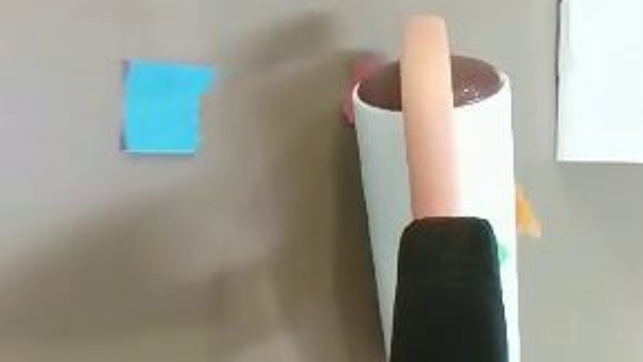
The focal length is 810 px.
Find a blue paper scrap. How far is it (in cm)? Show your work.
Location: (164, 108)
Edges: (163, 155), (170, 61)
Size in pixels = sqrt((170 - 163)^2 + (155 - 61)^2) = 94 px
True size ≈ 2.3 cm
Distance from the camera = focal length * true size / size in pixels = 810 * 2.3 / 94 = 19.8 cm
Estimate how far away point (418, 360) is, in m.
0.134
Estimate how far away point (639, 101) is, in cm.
33.9
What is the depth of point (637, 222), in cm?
43.0
